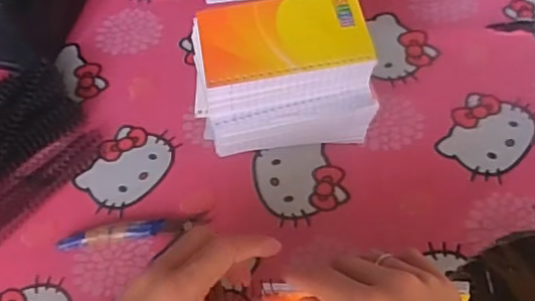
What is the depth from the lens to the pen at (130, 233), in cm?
49.0
